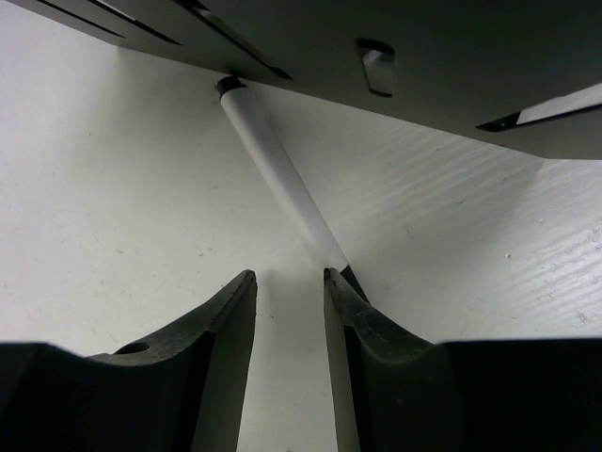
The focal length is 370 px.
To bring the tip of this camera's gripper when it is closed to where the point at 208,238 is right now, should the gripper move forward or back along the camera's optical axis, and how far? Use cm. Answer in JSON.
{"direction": "forward", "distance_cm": 2.6}

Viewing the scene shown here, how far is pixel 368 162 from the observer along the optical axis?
153 millimetres

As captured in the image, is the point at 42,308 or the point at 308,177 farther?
the point at 42,308

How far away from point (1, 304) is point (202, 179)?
0.489 feet

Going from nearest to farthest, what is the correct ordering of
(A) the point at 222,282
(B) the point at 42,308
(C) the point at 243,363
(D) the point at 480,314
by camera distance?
1. (C) the point at 243,363
2. (D) the point at 480,314
3. (A) the point at 222,282
4. (B) the point at 42,308

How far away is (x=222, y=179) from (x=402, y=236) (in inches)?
3.27

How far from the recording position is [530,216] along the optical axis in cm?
14.4

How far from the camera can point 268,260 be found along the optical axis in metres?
0.170

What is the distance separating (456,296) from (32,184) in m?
0.215

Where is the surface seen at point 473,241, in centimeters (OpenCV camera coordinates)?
(6.9, 0.5, 15.0)

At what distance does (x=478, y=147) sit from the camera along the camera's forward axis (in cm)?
14.3

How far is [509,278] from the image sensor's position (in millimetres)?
149

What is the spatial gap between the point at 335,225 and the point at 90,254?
0.129 m

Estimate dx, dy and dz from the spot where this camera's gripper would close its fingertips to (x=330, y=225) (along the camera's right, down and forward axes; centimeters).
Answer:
(1.7, -2.1, 1.2)

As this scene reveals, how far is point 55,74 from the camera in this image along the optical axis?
0.178 m

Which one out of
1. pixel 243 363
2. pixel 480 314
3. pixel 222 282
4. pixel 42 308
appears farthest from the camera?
pixel 42 308

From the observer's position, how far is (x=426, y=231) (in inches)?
6.03

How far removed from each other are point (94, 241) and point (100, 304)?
34 mm

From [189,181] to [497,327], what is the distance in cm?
14.9

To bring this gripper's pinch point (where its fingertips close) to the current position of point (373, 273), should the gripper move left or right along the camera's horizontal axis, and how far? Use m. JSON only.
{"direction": "right", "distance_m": 0.036}

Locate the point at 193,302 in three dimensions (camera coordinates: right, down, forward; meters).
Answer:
(-0.054, 0.036, 0.183)

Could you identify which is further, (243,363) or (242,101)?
(242,101)

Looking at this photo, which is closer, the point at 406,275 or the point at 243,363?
the point at 243,363

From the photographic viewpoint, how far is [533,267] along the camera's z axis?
0.147 m

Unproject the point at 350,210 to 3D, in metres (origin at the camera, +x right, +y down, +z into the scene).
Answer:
(0.020, -0.008, 0.158)

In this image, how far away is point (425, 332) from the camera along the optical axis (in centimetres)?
16.1

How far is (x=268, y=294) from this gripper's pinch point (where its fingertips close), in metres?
0.029
